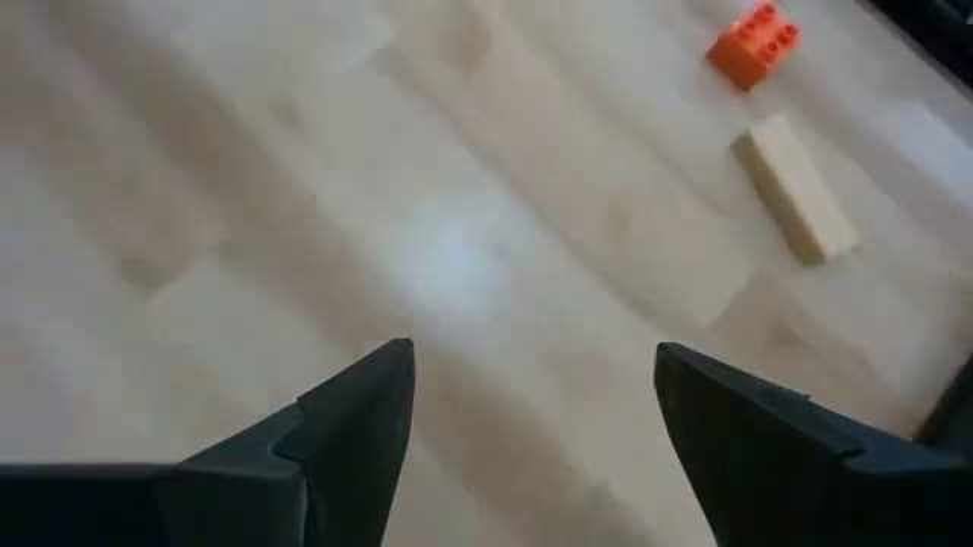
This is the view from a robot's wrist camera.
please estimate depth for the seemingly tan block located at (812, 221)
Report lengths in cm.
~24.4cm.
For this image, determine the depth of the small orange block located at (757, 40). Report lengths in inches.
~10.2in.
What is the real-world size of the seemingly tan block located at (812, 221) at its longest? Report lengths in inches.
~3.0in.
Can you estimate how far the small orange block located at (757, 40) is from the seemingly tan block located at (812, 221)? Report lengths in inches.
~4.0in.
